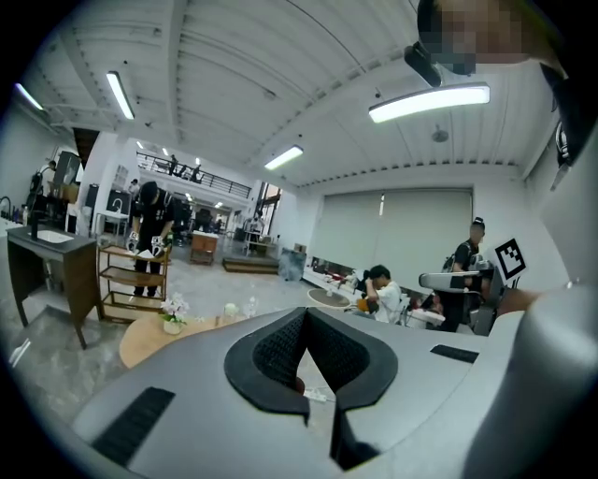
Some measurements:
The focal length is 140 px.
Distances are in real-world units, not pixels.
<question>Between the point at column 177, row 261 and the point at column 386, row 167, how far is it?</question>
<answer>around 496 centimetres</answer>
<question>Between the point at column 357, row 227 and the point at column 377, row 251, how far is it?</question>
<answer>around 72 centimetres</answer>
<question>Between the point at column 369, row 224 and the point at column 276, row 304, how far is it?</question>
<answer>around 250 centimetres</answer>
<question>distance from camera to the point at column 177, row 261?</question>
<answer>around 266 centimetres</answer>
<question>Which would the camera see as farther away: the point at column 377, row 251 or the point at column 177, row 239?</question>
<answer>the point at column 177, row 239</answer>
<question>In this picture, how far from the camera is the point at column 369, row 224?</question>
<answer>around 297 centimetres</answer>
<question>Is the camera more than 100 centimetres away from the point at column 386, row 167? Return a boolean.</question>
<answer>true</answer>
<question>What distance is the point at column 357, row 227 from the camera at?</question>
<answer>around 318 centimetres</answer>
